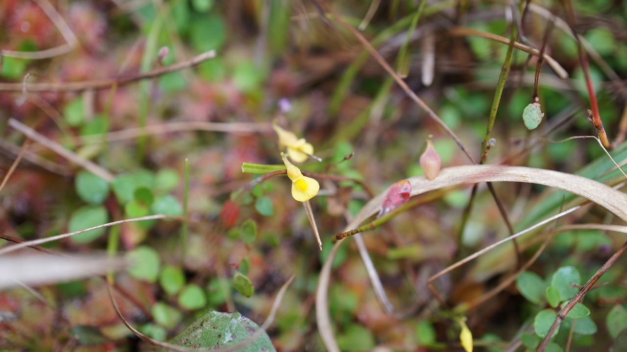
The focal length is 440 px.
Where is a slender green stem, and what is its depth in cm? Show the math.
Location: (184, 217)
Edges: (181, 266), (187, 159)
Apparent size = sqrt((187 - 181)^2 + (266 - 159)^2) = 107 px
Actual size ≈ 1.7 cm
Distance from the camera = focal length * actual size / apparent size = 440 * 1.7 / 107 = 7.0 cm
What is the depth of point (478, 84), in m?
0.09
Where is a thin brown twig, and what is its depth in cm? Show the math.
Location: (403, 84)
Edges: (331, 11), (475, 162)
Apparent size = sqrt((475 - 331)^2 + (162 - 11)^2) = 209 px
Actual size ≈ 3.3 cm
Distance from the camera = focal length * actual size / apparent size = 440 * 3.3 / 209 = 6.9 cm
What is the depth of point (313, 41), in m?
0.09
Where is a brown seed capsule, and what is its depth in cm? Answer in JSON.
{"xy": [431, 161], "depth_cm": 6.1}
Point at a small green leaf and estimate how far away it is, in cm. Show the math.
Location: (223, 333)
Edges: (171, 340), (269, 338)
Apparent size = sqrt((269 - 171)^2 + (340 - 338)^2) = 98 px
Actual size ≈ 1.3 cm
Distance from the camera = focal length * actual size / apparent size = 440 * 1.3 / 98 = 5.8 cm
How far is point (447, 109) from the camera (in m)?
0.09
